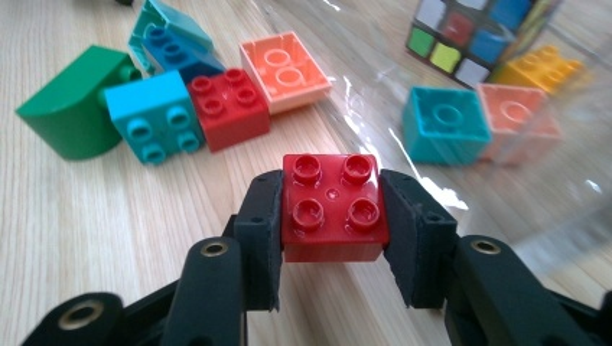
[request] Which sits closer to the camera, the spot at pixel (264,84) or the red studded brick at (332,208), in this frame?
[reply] The red studded brick at (332,208).
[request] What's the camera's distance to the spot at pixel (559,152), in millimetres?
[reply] 163 millimetres.
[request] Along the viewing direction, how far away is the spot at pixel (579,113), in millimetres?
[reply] 179 millimetres.
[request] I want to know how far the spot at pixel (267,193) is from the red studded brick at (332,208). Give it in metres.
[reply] 0.02 metres.
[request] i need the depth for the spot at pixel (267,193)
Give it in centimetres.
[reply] 8 centimetres.
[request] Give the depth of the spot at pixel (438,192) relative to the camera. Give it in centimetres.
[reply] 15 centimetres.
